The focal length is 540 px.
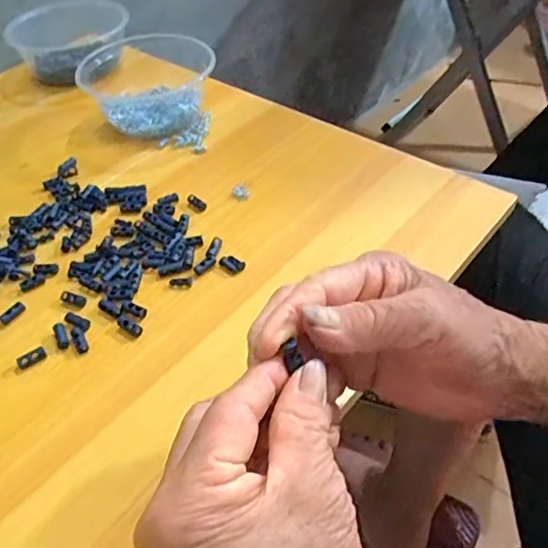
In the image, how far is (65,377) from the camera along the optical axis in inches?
13.70

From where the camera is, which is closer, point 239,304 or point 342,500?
point 342,500

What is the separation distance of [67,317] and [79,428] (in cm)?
8.6

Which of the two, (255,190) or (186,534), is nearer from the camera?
(186,534)

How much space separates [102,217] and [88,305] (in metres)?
0.097

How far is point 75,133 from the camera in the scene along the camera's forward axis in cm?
54.0

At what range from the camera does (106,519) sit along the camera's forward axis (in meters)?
0.289

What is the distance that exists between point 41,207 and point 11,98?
22.2cm

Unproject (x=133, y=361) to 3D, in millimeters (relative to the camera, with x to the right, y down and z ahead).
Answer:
(-92, 57, 354)

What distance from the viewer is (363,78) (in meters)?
1.419

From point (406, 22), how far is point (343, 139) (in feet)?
3.461

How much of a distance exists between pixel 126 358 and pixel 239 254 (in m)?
0.117

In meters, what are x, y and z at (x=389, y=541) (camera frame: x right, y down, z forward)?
(0.147, 0.342, 0.720)

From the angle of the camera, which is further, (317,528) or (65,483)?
(65,483)

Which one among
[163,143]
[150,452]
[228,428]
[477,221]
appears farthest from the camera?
[163,143]

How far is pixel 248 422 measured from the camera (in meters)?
0.204

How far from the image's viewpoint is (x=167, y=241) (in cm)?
42.3

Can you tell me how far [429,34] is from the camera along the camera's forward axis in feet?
4.811

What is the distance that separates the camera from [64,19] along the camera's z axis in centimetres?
63.9

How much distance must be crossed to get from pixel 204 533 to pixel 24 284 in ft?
0.946

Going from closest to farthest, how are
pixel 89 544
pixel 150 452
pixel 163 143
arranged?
pixel 89 544 < pixel 150 452 < pixel 163 143

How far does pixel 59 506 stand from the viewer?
0.296m

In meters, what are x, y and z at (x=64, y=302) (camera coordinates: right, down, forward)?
(-0.153, 0.021, 0.388)
